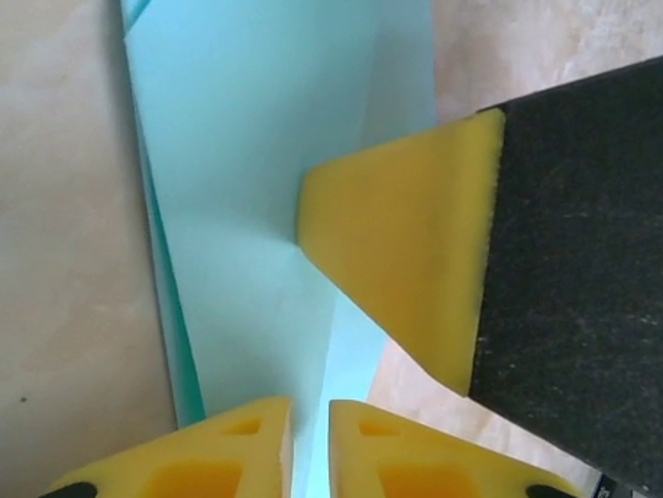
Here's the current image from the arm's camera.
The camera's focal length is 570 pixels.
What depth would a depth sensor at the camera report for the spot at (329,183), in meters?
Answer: 0.098
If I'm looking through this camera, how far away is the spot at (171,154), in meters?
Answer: 0.084
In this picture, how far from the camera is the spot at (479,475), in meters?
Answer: 0.069
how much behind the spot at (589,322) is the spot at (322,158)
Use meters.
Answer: 0.056
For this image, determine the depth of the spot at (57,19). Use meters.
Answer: 0.068
